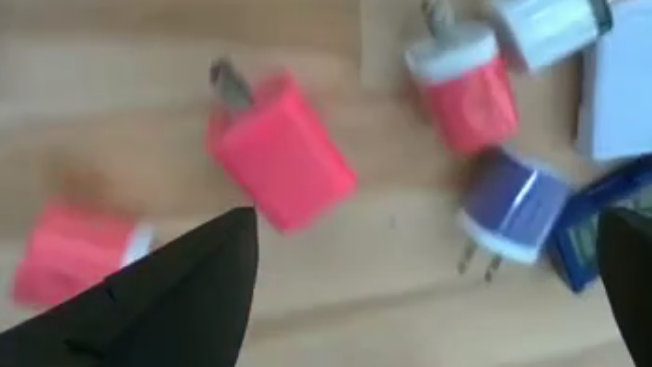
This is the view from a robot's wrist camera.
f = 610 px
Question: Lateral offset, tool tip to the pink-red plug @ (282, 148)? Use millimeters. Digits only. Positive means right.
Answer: -39

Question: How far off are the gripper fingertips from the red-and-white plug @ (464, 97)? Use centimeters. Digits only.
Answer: 9.3

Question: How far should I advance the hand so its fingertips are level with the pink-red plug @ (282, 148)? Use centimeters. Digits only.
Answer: 7.1

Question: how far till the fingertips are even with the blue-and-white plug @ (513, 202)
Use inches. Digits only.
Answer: 3.8

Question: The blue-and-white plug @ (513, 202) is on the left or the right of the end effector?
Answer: right

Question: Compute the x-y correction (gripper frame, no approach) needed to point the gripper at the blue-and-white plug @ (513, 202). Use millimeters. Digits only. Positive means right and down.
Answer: 38, 44

